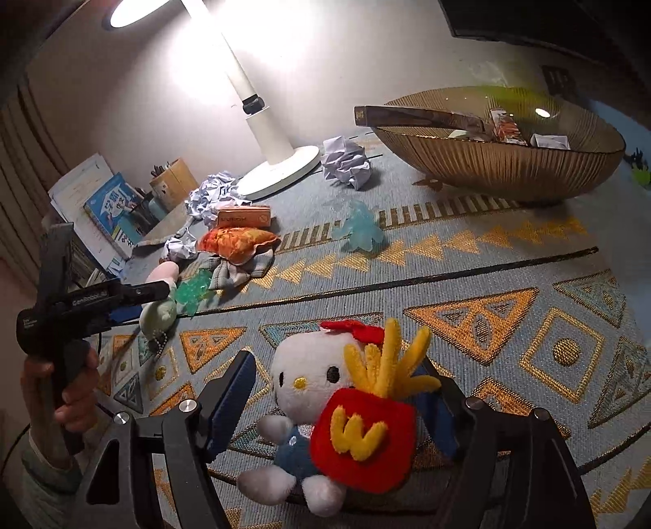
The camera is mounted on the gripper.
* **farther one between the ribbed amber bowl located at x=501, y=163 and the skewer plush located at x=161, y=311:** The skewer plush.
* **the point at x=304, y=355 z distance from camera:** 10.2 centimeters.
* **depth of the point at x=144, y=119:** 36.5 centimeters.
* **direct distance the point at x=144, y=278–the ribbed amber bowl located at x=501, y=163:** 49.5 centimeters.
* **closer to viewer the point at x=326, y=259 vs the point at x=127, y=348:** The point at x=326, y=259.
